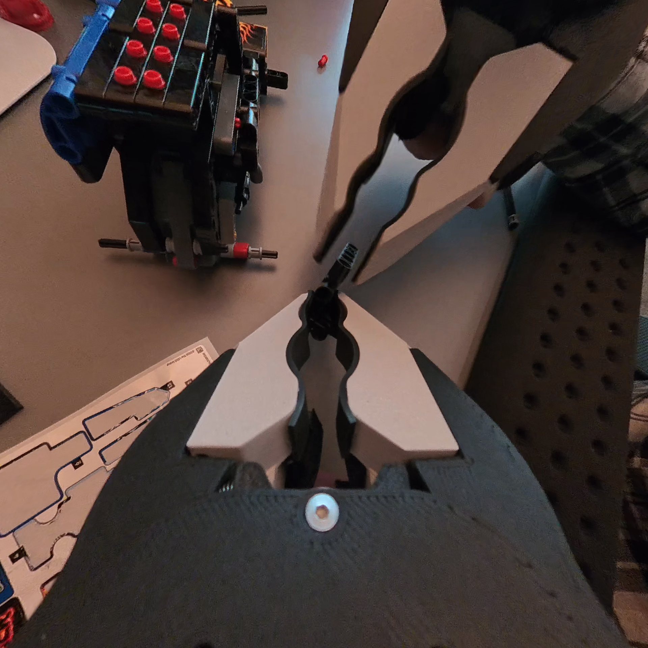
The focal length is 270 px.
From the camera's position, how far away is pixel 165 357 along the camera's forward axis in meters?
0.145

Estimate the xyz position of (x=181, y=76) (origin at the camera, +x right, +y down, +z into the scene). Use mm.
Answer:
(-48, -84, 92)

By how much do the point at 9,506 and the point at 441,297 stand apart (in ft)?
0.812

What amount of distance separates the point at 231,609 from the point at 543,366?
195 millimetres

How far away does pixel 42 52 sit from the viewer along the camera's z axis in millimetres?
186

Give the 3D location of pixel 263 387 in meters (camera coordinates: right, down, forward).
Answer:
(-0.018, 0.019, 0.080)

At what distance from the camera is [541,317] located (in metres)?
0.177

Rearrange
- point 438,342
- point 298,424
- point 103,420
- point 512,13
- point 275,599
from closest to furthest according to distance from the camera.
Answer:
point 275,599 → point 298,424 → point 512,13 → point 103,420 → point 438,342

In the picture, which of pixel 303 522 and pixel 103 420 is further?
pixel 103 420

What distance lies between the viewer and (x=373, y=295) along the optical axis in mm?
182

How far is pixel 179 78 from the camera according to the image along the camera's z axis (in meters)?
0.091

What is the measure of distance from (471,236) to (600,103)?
91mm

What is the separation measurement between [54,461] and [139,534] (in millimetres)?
115

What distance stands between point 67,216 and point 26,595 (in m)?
0.179

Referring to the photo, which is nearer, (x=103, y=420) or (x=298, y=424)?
(x=298, y=424)

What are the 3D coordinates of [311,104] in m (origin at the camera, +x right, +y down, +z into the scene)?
(-0.010, -0.184, 0.228)

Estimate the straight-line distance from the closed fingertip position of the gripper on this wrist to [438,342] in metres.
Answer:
0.086

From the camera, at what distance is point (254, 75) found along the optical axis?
14.2 centimetres

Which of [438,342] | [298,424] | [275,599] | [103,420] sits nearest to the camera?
[275,599]

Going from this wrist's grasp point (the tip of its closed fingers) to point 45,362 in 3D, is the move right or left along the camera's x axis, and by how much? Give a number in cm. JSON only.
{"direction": "left", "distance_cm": 13.6}

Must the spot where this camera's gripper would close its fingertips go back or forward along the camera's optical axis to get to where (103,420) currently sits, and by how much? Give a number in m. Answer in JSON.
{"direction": "back", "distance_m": 0.021}

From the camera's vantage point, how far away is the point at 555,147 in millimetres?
181

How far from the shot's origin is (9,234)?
149 millimetres

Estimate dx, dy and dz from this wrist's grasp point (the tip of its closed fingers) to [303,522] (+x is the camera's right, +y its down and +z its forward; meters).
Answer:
(-0.004, 0.051, -0.104)

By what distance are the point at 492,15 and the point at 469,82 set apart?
0.029 m

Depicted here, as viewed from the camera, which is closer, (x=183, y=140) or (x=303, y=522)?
(x=303, y=522)

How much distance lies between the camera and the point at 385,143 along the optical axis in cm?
11.2
